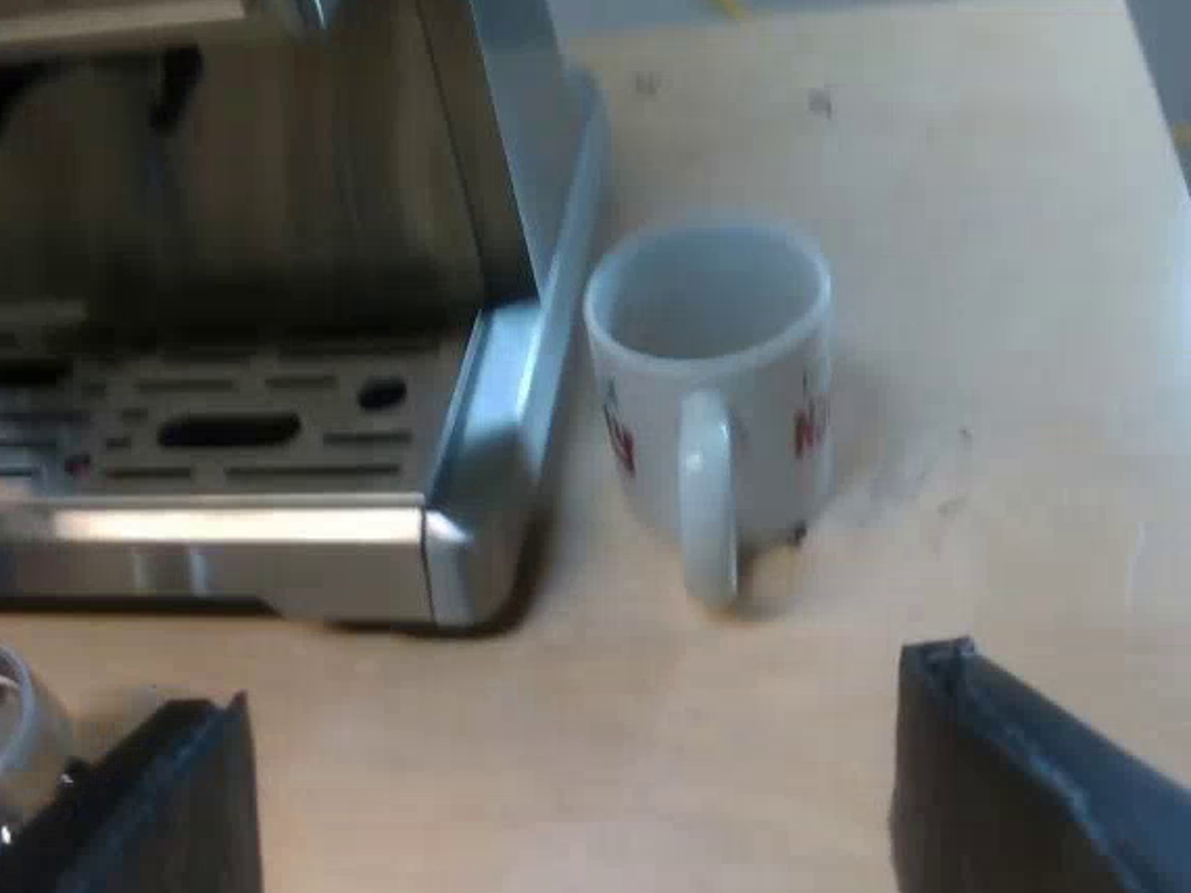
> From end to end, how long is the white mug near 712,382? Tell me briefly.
Around 12.7 cm long.
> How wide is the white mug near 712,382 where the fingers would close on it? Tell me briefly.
That'd be about 7.5 cm.
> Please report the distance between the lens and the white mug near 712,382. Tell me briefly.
Somewhere near 40.0 cm.
